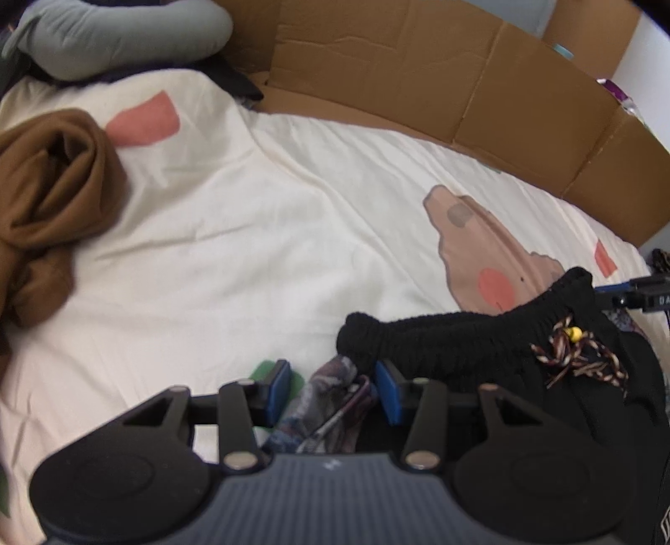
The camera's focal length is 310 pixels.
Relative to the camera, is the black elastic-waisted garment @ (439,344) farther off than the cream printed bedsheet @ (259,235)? no
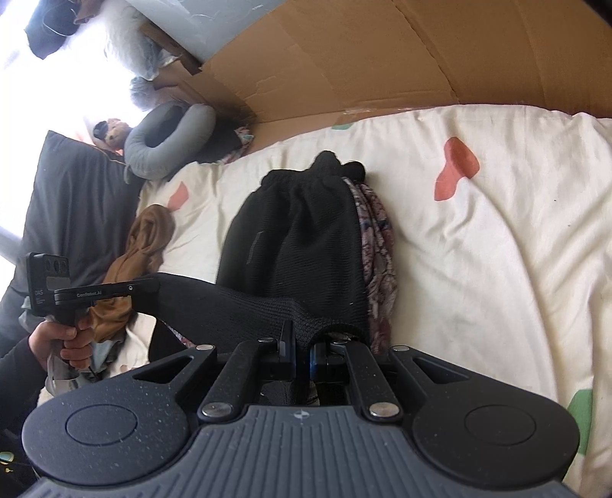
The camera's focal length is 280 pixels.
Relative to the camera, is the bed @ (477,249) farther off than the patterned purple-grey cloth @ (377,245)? no
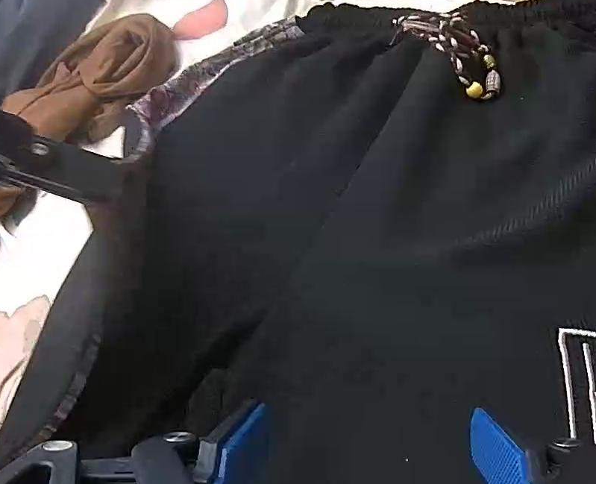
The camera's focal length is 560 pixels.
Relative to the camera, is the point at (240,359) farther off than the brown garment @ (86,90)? no
